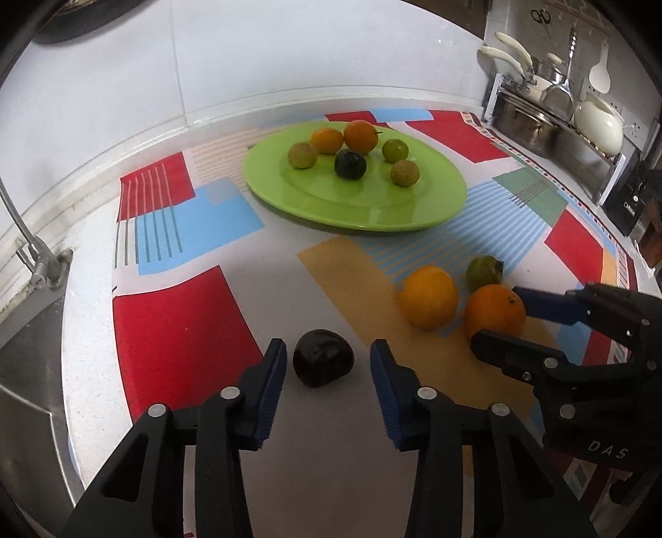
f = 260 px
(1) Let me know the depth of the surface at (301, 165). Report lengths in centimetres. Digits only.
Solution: 22.4
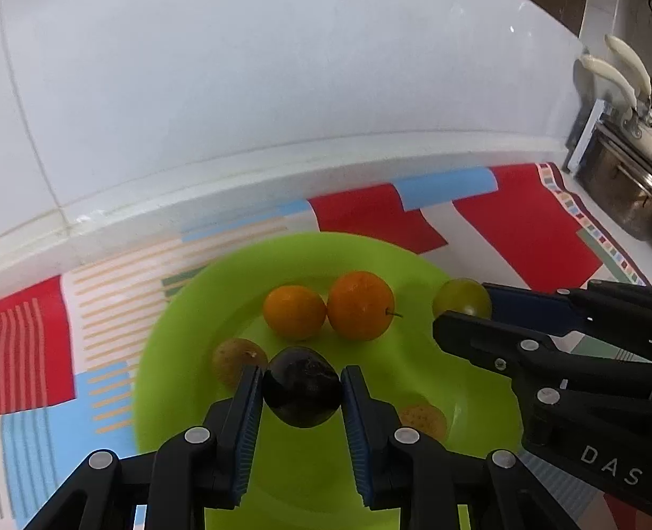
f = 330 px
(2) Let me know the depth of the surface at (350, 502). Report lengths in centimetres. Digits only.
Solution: 12.8
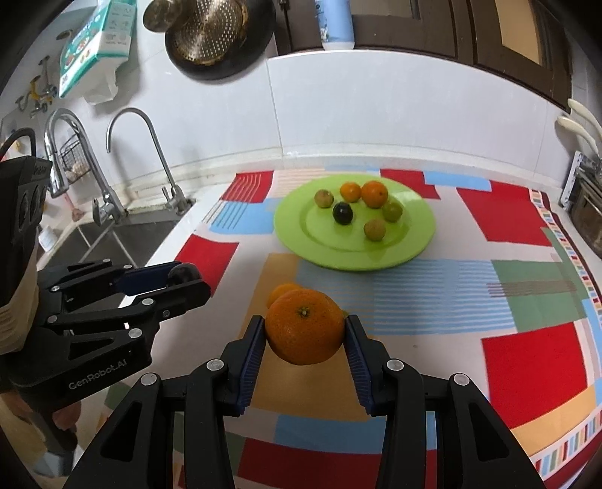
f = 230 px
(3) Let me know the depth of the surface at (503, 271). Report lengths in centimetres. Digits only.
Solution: 21.4
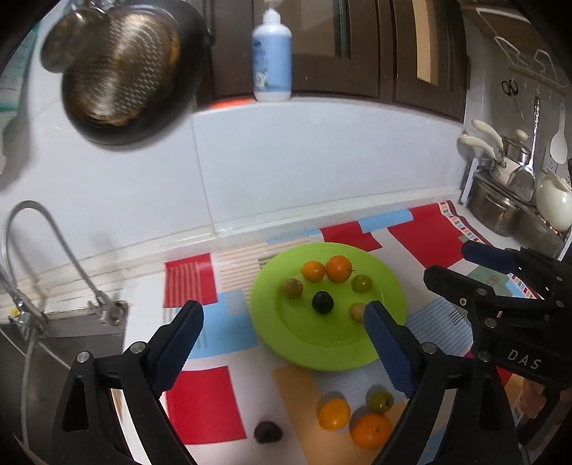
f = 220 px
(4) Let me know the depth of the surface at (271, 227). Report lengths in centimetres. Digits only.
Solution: 38.1
